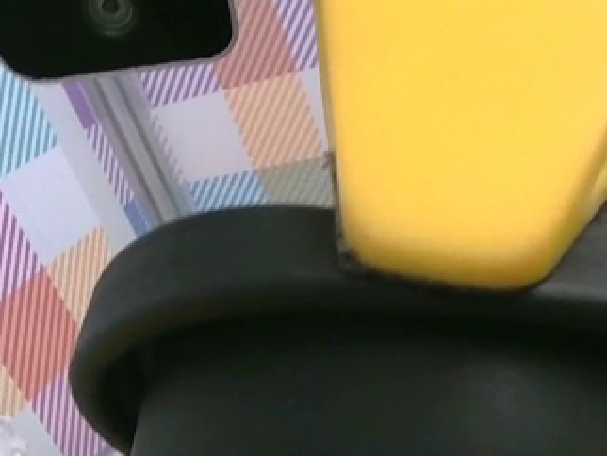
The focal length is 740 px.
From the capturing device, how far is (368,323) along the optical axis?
0.061m

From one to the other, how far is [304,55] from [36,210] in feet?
0.945

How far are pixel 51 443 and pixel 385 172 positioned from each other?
0.701 m

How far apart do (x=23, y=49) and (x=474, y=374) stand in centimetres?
11.0

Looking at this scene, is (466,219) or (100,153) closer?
(466,219)

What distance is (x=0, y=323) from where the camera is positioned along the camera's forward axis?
0.666 meters

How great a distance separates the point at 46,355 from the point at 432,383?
695 millimetres

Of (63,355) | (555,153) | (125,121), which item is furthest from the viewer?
(125,121)

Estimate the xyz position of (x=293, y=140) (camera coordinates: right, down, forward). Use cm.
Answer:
(-0.8, -8.9, 77.2)

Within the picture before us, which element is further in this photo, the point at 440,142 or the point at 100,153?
the point at 100,153

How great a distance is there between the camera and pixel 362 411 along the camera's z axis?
0.059m

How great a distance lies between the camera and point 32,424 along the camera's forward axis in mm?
675

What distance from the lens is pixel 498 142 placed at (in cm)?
5.2

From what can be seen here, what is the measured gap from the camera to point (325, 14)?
0.184 feet

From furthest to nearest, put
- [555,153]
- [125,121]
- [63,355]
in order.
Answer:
[125,121] → [63,355] → [555,153]

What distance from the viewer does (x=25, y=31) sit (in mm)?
136

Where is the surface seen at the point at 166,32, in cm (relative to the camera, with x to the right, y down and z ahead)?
(-2.4, -3.5, 13.9)

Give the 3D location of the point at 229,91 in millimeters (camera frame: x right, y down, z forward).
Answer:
(-73, -138, 776)

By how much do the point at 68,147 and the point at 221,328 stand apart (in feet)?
2.421

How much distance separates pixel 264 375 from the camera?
0.211 feet

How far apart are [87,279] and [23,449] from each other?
0.432 meters

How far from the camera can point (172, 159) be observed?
84.1cm
